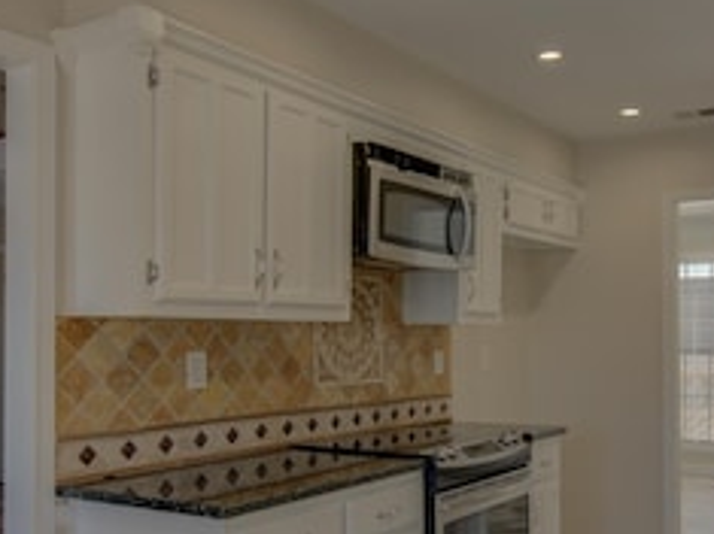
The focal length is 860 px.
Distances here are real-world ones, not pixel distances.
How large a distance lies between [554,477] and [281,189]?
1.94 m

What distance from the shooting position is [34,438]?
257 centimetres

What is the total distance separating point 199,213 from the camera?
271 centimetres

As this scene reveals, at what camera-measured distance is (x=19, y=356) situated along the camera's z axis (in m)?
2.62

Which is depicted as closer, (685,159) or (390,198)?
(390,198)

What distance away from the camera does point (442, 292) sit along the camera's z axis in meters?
3.94

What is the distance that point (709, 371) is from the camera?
26.9ft

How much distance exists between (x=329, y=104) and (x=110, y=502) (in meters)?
1.58

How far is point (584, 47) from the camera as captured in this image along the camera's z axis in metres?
3.62

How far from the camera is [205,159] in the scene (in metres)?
2.74

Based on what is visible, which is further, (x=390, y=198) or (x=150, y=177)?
(x=390, y=198)

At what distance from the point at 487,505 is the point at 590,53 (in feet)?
6.42

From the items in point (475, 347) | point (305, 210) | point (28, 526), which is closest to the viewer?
point (28, 526)

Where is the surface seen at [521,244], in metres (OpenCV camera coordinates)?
(0.98, -0.12, 4.99)

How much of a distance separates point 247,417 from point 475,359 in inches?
71.7

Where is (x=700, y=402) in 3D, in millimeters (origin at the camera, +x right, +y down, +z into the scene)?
(3463, 1361, 8229)

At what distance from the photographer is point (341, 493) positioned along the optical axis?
8.64 ft

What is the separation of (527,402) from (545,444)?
4.44ft

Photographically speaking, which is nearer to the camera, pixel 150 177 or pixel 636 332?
pixel 150 177

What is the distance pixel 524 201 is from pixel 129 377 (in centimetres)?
240

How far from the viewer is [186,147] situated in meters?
2.68

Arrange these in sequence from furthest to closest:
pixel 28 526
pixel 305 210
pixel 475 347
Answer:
pixel 475 347, pixel 305 210, pixel 28 526

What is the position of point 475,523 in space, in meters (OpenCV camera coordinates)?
(0.46, 0.98, 3.19)
